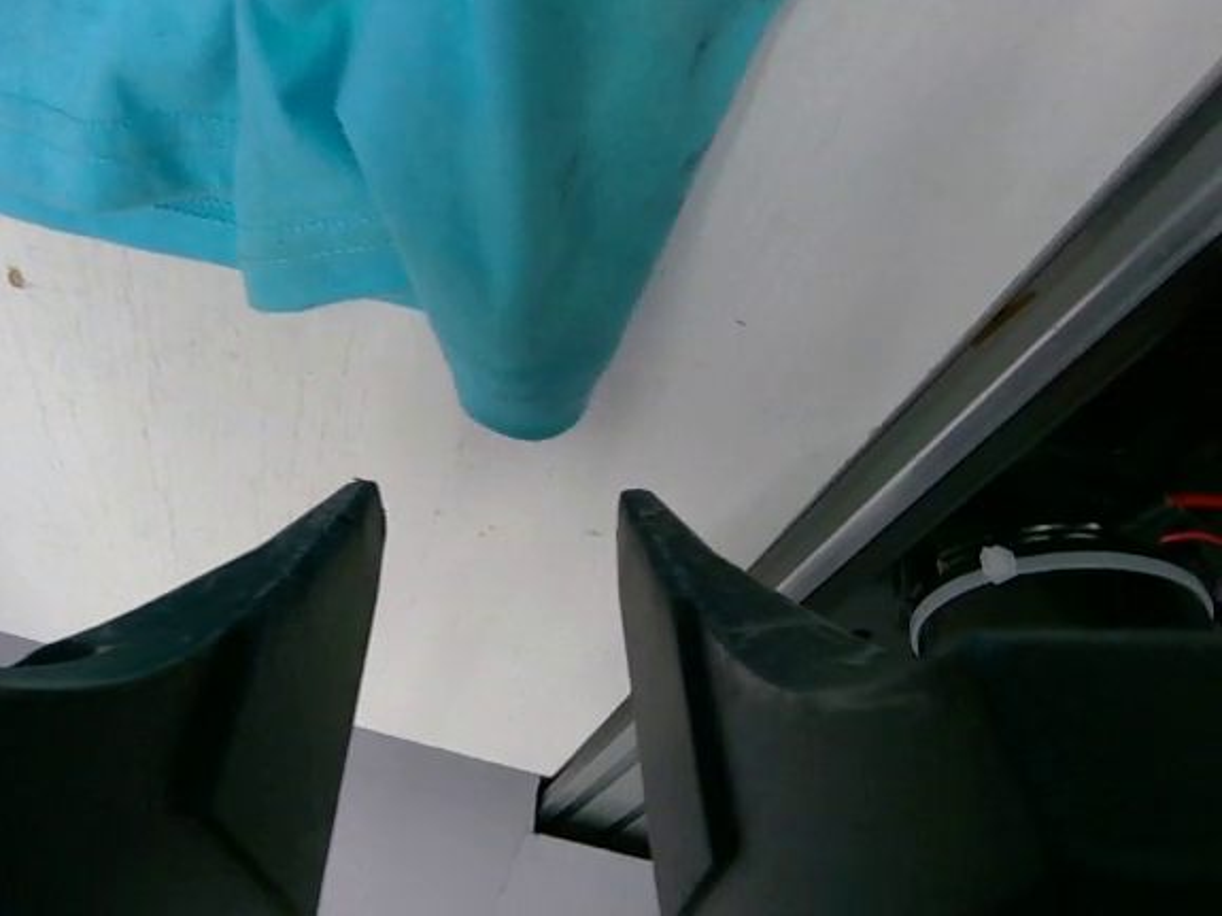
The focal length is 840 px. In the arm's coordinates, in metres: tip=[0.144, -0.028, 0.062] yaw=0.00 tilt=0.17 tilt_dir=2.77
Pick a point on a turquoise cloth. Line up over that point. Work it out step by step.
Turquoise cloth: pixel (445, 107)
Spot straight below the gripper: (519, 411)
Gap right in the image ≈ -0.011 m
Gap up in the image ≈ 0.059 m
Image right, in the arm's axes = (cos(yaw), sin(yaw)) = (cos(0.00), sin(0.00)) = (1.000, 0.000)
Image up, in the arm's axes = (-sin(yaw), cos(yaw)) = (0.000, 1.000)
Move = gap right × image right + gap up × image up = -0.011 × (1.000, 0.000) + 0.059 × (0.000, 1.000) = (-0.011, 0.059) m
New position = tip + move = (0.144, -0.028) + (-0.011, 0.059) = (0.133, 0.031) m
Length of the move = √((-0.011)² + 0.059²) = 0.060 m
Already lined up (within 0.02 m)? 0.060 ≥ 0.02, so no
